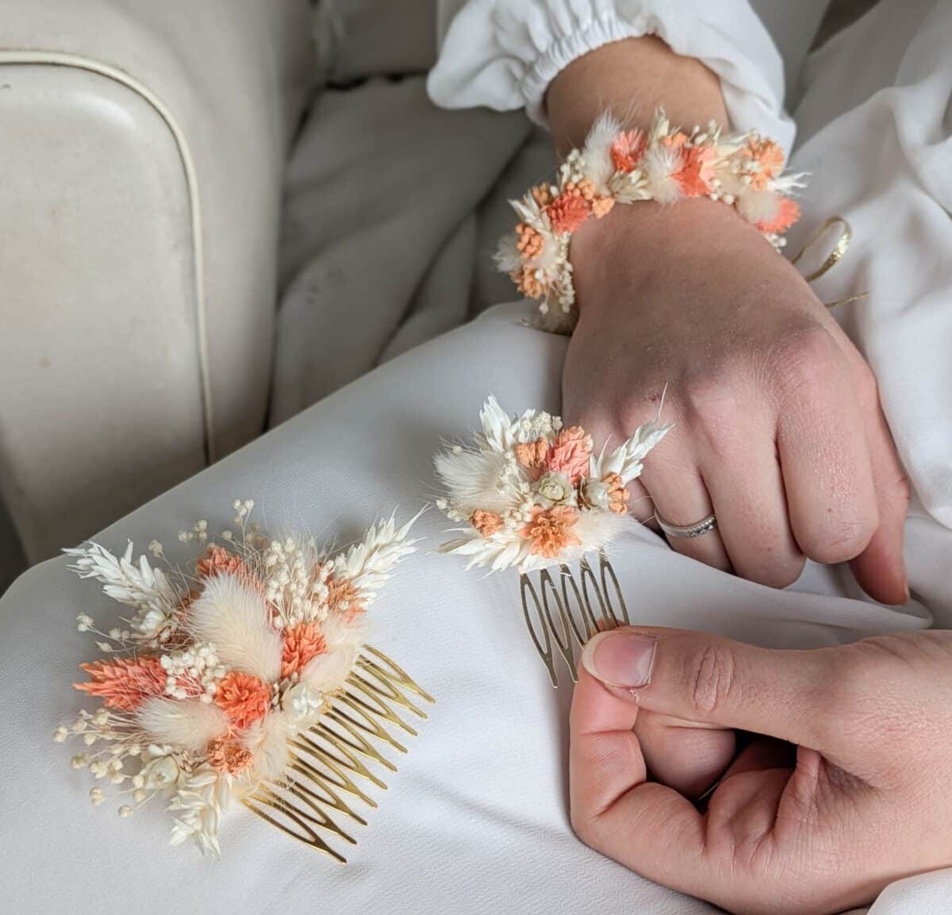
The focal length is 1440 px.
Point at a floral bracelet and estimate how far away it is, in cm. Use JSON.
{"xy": [633, 182], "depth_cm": 44.4}
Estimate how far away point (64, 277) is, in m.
0.452
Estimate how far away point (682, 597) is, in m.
0.406
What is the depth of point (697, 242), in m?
0.441
